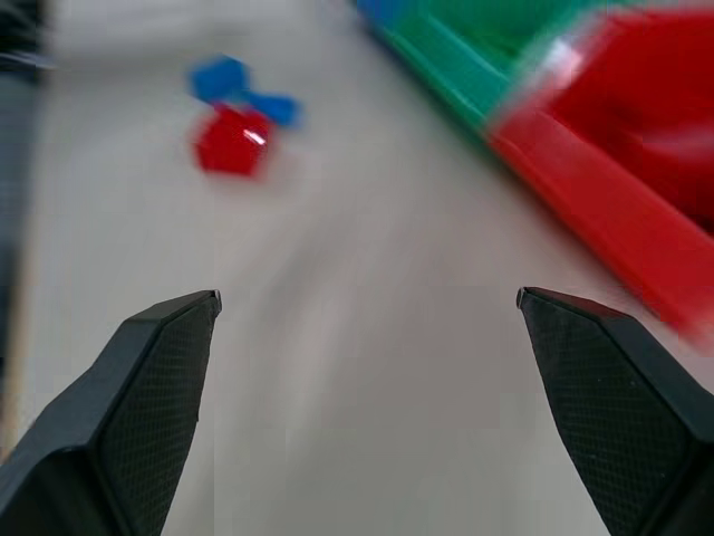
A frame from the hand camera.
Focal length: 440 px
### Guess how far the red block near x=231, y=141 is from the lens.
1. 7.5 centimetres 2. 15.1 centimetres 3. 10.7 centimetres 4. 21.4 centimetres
4. 21.4 centimetres

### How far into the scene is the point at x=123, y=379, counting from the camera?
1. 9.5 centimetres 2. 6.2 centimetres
2. 6.2 centimetres

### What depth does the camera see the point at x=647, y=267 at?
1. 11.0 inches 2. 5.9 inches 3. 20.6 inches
2. 5.9 inches

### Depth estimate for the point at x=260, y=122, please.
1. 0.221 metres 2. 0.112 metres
1. 0.221 metres

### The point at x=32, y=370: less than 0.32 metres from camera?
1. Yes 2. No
1. Yes

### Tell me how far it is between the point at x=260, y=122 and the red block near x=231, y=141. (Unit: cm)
1.9 centimetres.

